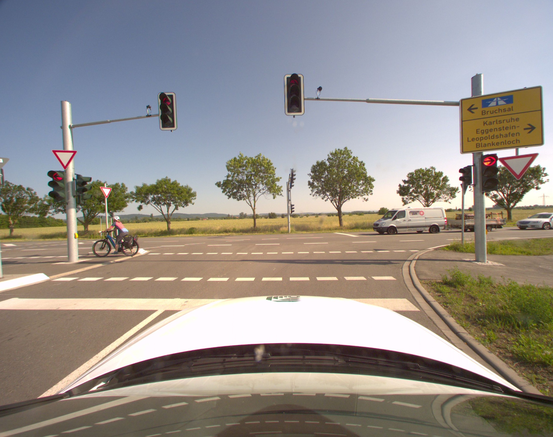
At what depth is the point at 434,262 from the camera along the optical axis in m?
6.69

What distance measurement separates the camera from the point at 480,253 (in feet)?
26.7

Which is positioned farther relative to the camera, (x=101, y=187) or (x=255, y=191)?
(x=255, y=191)

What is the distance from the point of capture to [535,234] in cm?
1448

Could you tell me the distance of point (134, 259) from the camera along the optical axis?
27.3ft

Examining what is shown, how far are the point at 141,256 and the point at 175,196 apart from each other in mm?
25976

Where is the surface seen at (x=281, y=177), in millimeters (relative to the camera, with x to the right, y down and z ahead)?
(220, -6424, 33585)

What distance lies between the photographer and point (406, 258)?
737cm

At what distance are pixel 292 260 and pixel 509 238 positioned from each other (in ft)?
46.7

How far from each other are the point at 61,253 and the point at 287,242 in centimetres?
1242

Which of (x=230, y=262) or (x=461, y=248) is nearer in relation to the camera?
(x=230, y=262)

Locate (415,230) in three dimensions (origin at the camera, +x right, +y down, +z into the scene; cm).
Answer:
(1160, 114, 1775)

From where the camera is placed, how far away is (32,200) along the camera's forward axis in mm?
37091

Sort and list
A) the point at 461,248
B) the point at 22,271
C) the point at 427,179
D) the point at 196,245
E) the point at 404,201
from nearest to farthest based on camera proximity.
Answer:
the point at 22,271, the point at 461,248, the point at 196,245, the point at 427,179, the point at 404,201

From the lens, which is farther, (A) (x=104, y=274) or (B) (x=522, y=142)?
(B) (x=522, y=142)

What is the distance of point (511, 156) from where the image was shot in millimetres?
6444

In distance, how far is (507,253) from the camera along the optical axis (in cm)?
828

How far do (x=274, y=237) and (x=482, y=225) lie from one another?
18.3m

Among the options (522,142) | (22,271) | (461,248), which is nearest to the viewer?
(522,142)

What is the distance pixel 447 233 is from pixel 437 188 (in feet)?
67.1

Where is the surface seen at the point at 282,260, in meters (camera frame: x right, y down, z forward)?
(0.09, 1.55, 7.61)

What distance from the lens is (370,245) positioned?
10816mm

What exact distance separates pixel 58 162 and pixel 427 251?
579 inches
